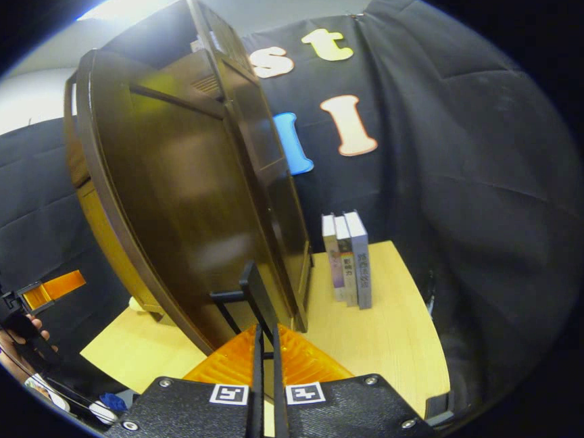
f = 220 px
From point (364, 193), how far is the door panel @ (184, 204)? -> 85.1 cm
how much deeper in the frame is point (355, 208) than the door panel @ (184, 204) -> 76.2 cm
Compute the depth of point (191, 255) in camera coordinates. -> 15.6 cm
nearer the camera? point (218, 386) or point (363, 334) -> point (218, 386)
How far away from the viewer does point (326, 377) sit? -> 7.2 cm
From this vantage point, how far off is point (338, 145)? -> 87.2 cm
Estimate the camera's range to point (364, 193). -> 90.4 cm
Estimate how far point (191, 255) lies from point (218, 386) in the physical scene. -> 12.0 cm
